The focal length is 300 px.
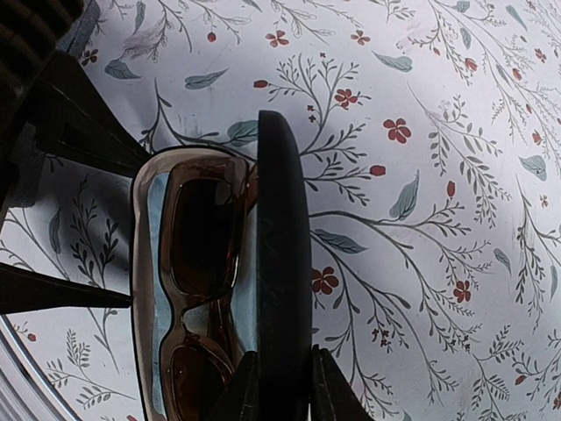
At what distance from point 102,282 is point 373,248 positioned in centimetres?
15.3

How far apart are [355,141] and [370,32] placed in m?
0.084

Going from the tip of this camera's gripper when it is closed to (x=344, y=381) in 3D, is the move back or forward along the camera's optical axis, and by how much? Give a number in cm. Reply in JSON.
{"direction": "back", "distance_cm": 2.3}

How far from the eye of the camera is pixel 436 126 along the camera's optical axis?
0.164 meters

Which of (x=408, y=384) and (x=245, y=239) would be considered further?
(x=408, y=384)

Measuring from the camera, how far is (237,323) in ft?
0.387

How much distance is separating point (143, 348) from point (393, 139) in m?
0.172

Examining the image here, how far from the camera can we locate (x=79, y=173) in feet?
0.501

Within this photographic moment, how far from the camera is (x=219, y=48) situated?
0.165 meters

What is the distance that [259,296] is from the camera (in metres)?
0.078

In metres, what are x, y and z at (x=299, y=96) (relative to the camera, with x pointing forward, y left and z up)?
(0.163, -0.010, 0.064)

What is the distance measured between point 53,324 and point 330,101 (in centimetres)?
22.0

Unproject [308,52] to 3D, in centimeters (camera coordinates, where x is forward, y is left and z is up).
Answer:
(16.7, -1.7, 9.6)

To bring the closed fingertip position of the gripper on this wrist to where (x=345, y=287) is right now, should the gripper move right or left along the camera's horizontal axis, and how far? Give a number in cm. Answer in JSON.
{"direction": "right", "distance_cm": 3.2}

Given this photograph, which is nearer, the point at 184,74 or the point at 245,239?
the point at 245,239

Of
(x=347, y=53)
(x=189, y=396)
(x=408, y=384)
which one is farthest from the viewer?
(x=347, y=53)

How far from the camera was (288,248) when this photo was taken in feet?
0.269

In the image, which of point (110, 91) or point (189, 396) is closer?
point (189, 396)

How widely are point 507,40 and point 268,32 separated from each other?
20.7cm

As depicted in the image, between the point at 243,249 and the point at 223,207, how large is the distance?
20 millimetres

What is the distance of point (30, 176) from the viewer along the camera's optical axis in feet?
0.470

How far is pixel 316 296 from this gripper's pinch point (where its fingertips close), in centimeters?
5.9

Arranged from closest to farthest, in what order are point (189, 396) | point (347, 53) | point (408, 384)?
point (189, 396), point (408, 384), point (347, 53)

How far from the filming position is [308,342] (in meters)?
0.080

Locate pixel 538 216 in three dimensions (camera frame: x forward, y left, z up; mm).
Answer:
(161, -185, -5)

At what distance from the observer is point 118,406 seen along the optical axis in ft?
0.448

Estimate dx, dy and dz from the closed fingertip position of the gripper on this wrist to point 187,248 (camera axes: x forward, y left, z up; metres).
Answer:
(0.030, 0.042, 0.035)
